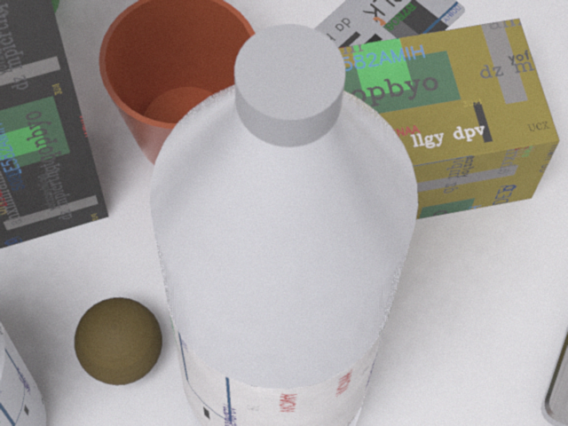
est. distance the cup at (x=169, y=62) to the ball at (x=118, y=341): 16.3 centimeters.
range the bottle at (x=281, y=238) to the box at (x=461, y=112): 26.0 centimeters.
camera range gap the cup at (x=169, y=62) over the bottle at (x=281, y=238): 29.6 centimeters.
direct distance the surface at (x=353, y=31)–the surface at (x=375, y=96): 10.6 centimeters.
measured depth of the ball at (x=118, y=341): 58.5 centimeters.
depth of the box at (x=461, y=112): 60.8 centimeters.
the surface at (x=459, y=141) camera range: 60.1 centimeters.
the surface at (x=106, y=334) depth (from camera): 58.6 centimeters.
